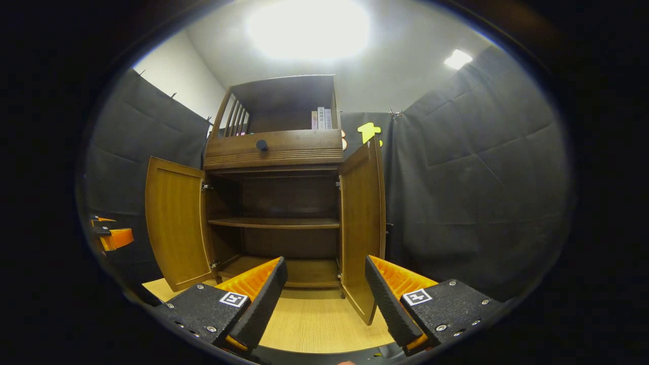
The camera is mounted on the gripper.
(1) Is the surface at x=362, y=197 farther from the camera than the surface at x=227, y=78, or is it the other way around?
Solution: The surface at x=227, y=78.
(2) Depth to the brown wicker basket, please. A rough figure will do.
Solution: Not in this picture.
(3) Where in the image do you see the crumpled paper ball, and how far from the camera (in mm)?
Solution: Not in this picture.
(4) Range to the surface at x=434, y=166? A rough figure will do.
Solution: Approx. 670 mm.
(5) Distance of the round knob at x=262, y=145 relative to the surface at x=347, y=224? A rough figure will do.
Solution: Approx. 309 mm.
